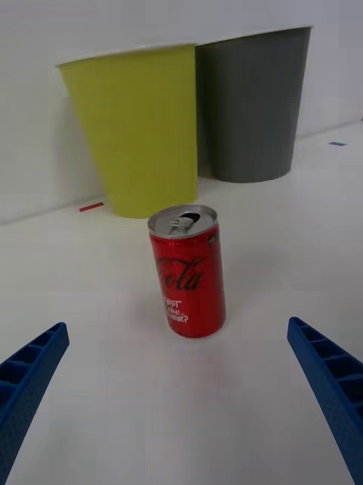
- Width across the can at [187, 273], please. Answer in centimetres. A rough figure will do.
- 5 centimetres
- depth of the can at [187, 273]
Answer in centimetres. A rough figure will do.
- 21 centimetres
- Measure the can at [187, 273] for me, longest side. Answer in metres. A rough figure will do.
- 0.11 metres
